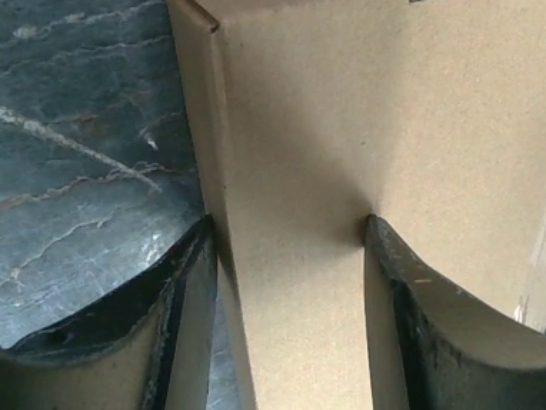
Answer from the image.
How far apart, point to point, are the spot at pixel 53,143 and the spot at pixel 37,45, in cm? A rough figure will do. 2
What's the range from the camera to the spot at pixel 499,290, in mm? 201
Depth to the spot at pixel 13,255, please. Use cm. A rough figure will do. 14
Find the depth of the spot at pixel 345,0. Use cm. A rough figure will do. 10
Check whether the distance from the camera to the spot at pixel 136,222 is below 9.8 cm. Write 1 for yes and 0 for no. 0
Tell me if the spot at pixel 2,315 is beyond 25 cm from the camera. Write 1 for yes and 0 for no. 0
